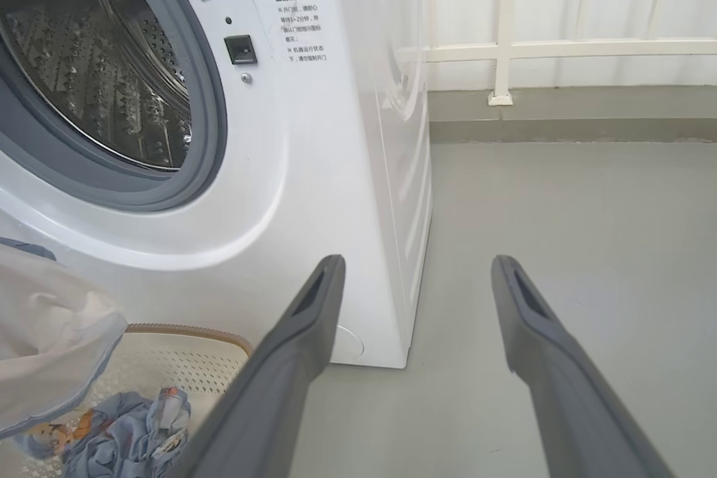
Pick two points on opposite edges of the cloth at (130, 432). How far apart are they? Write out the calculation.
Physical size ≈ 12.9 cm
Endpoints: (73, 432), (185, 432)
Size in the image = 185 - 73 = 112 px
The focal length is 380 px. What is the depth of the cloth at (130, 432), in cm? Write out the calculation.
Distance from the camera = focal length × physical size / size in the image = 380 × 12.9 / 112 = 43.8 cm
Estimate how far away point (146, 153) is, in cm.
48.5
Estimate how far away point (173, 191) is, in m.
0.388
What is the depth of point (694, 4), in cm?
90.8
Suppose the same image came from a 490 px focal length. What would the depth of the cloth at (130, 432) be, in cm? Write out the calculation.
Distance from the camera = focal length × physical size / size in the image = 490 × 12.9 / 112 = 56.4 cm
